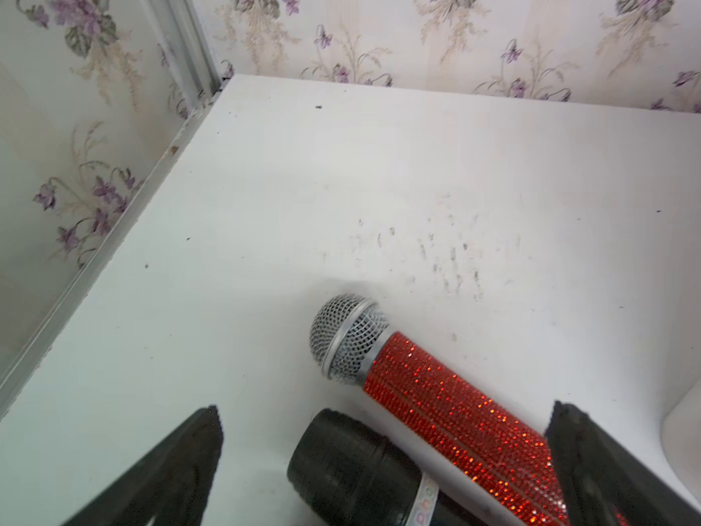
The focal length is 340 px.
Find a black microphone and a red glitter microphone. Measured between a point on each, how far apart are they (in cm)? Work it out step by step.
Black microphone: at (355, 466), depth ≈ 16.0 cm
Red glitter microphone: at (459, 420), depth ≈ 17.7 cm
Gap in the image plane ≈ 5.4 cm
Depth gap = 17.7 - 16.0 = 1.7 cm
Distance = √(gap in the image plane² + depth gap²) = √(5.4² + 1.7²) = 5.7 cm
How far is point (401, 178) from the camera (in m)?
0.335
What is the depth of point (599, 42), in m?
0.399
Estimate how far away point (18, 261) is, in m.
0.271
